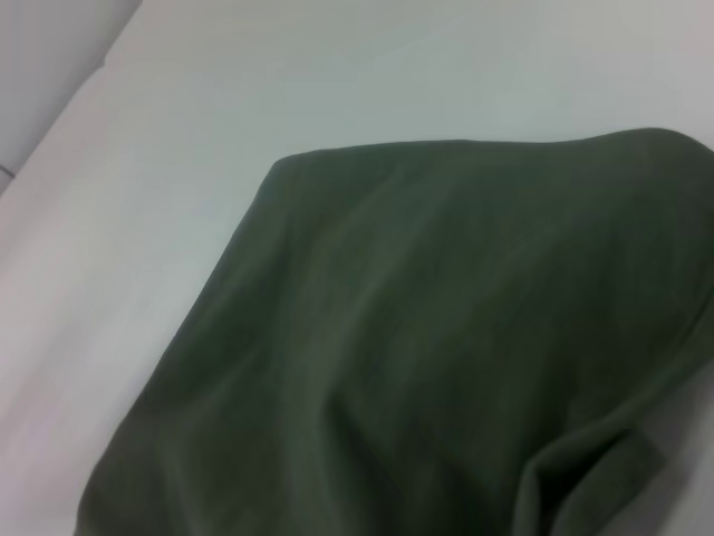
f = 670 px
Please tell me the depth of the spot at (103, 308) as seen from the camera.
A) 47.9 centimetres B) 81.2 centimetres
A)
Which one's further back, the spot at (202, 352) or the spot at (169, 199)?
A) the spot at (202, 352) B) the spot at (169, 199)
B)
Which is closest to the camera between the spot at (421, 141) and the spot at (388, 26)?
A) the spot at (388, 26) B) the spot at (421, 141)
B)
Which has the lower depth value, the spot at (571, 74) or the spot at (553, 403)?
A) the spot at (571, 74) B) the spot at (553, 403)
B)
